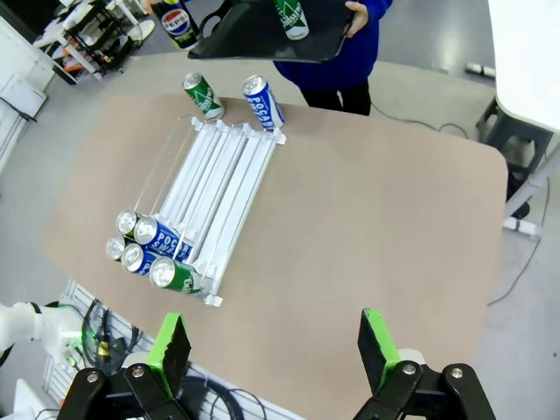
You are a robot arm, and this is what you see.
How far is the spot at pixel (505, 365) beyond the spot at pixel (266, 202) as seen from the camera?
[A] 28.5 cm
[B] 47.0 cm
B
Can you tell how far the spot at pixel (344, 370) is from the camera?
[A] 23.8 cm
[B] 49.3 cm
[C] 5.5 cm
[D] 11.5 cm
B
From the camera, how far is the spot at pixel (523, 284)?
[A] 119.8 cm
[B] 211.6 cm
A
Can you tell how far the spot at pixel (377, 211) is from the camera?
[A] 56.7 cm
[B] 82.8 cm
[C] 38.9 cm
A
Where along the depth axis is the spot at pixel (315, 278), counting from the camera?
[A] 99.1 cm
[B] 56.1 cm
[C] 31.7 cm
B
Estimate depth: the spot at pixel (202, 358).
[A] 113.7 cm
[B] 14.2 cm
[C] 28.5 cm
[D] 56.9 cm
D
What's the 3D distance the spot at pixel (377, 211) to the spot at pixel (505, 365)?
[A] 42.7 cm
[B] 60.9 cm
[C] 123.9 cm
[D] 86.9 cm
C
